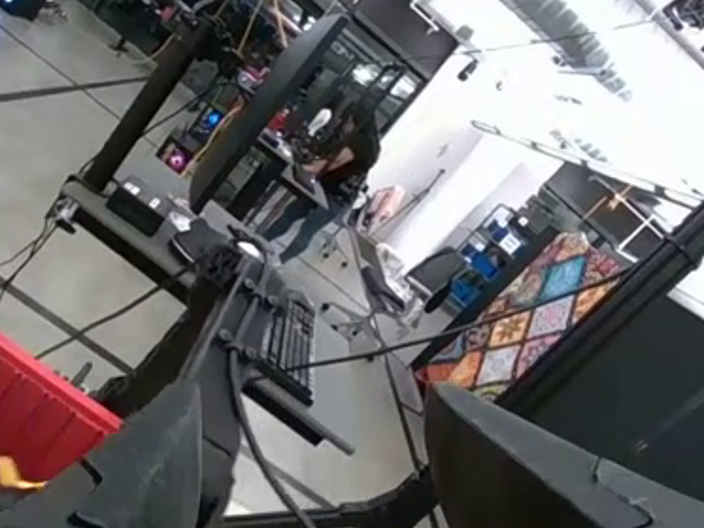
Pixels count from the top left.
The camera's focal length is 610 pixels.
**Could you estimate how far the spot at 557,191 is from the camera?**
5.384m

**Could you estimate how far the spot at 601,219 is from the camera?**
5.221m

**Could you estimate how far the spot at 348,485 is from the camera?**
3.182m

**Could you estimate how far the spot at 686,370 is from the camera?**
3.322m

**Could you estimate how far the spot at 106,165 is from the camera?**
1.195m

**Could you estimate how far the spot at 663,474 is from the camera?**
2.958m

